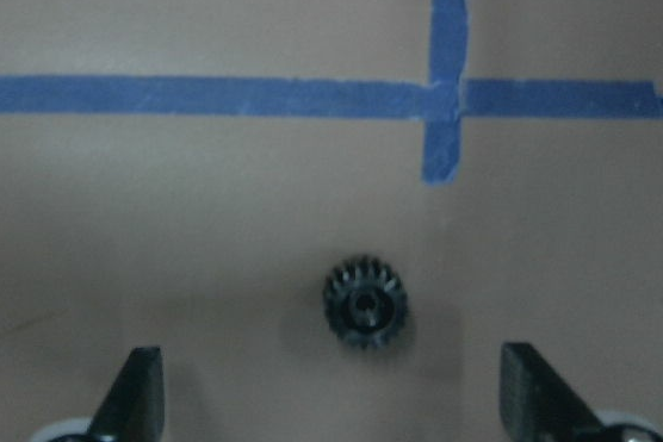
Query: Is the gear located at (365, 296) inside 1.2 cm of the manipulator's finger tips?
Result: No
